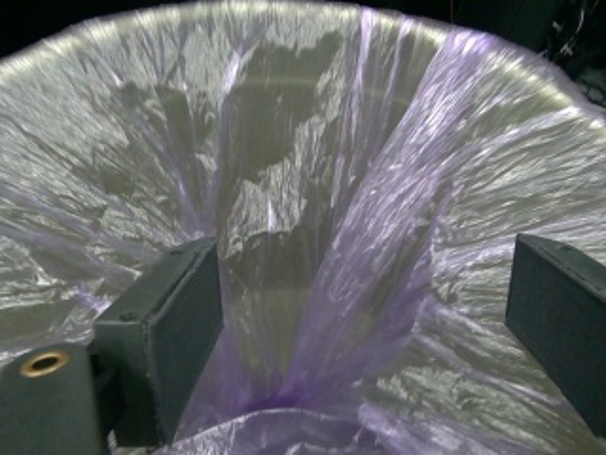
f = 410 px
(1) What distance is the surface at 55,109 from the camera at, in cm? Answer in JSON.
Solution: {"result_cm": 14.6}
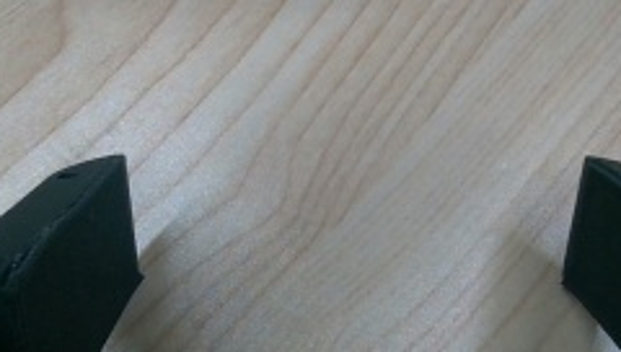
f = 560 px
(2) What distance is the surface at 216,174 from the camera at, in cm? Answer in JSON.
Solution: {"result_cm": 11.1}
